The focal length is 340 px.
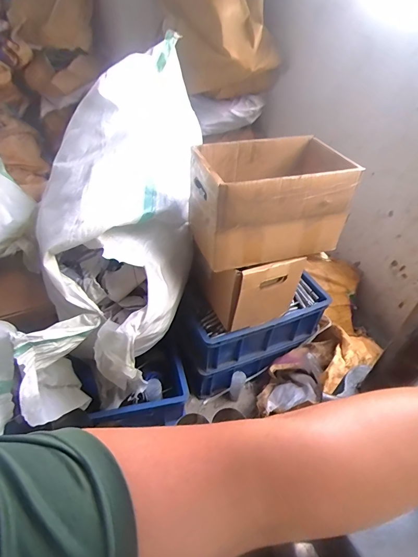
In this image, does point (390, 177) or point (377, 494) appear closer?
point (377, 494)

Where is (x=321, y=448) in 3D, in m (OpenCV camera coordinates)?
(0.071, 0.107, 0.213)

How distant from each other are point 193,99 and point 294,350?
97.6 centimetres

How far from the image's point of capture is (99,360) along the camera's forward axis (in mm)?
658

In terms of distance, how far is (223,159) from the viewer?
0.744 meters

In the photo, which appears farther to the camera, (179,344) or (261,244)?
(179,344)

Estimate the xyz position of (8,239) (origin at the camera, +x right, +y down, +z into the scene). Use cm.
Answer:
(-50.0, -9.7, 84.4)

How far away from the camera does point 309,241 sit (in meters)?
0.751

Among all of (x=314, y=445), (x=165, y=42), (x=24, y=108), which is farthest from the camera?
(x=24, y=108)

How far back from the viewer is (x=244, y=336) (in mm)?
881

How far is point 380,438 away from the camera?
22.5cm

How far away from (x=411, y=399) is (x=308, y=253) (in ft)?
1.775

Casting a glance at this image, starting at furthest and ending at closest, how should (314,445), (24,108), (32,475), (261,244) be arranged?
1. (24,108)
2. (261,244)
3. (314,445)
4. (32,475)

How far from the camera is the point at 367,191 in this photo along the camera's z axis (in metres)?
1.149

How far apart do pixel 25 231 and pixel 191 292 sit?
1.553 feet

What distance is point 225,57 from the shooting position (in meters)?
1.226

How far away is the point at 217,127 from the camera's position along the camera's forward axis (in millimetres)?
1389

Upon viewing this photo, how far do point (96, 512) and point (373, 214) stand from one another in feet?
4.003

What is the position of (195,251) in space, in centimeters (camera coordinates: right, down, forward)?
(-3.6, -7.3, 91.5)

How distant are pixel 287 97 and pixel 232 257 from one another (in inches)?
39.94

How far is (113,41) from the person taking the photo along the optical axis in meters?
1.603

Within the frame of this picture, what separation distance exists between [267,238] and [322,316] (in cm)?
47.6
